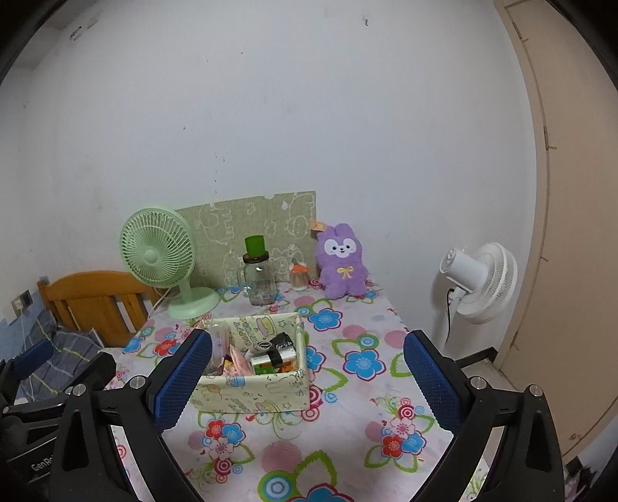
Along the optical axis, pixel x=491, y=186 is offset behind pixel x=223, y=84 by 17.8 cm.
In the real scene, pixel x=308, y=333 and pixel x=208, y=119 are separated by 65.6 cm, point to point.
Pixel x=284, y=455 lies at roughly 24.8 cm from the camera.
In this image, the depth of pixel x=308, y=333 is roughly 50.9 cm.
